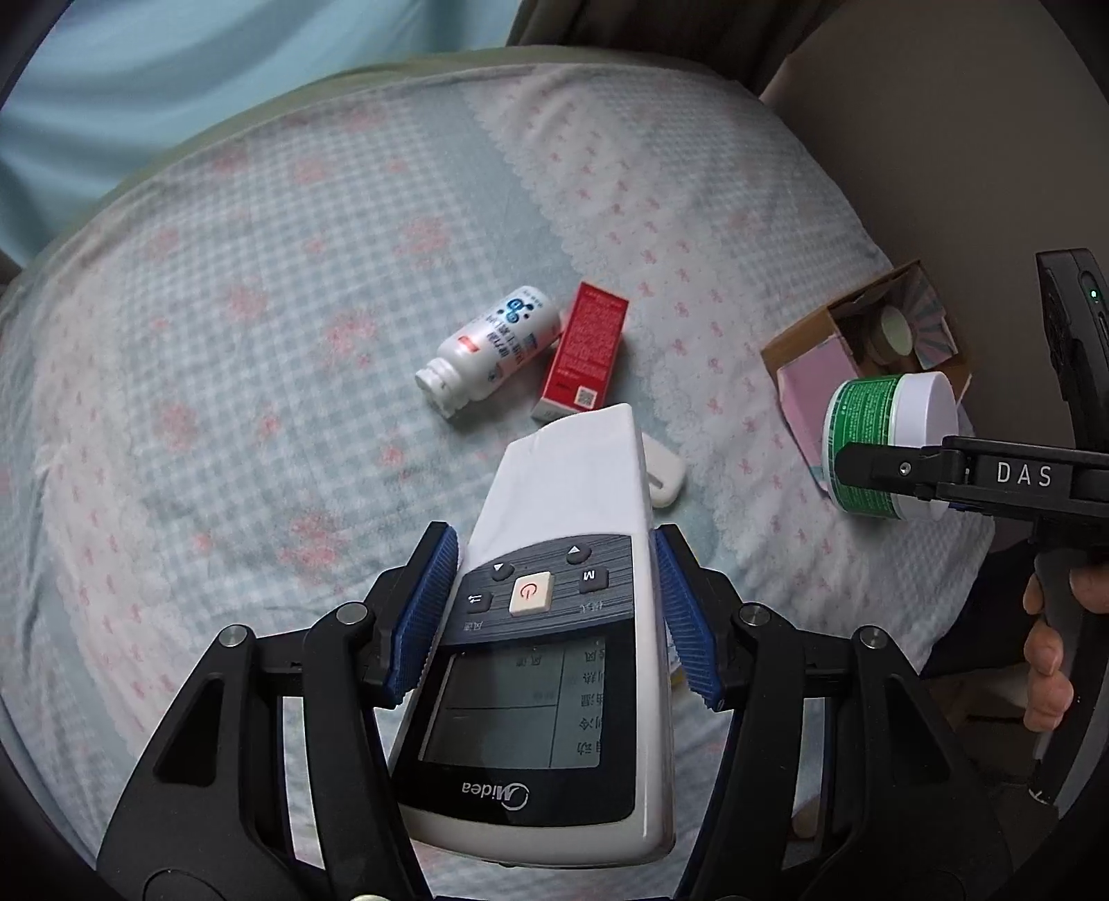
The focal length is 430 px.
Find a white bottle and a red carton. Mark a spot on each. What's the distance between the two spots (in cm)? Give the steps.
White bottle: at (471, 364), depth ≈ 27.5 cm
Red carton: at (575, 386), depth ≈ 29.2 cm
Offset across the image ≈ 7.0 cm
Depth offset = 29.2 - 27.5 = 1.7 cm
Distance = sqrt(offset across the image^2 + depth offset^2) = sqrt(7.0^2 + 1.7^2) = 7.2 cm
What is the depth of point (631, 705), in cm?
6.8
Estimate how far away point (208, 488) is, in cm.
24.0
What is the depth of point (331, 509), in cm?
26.4
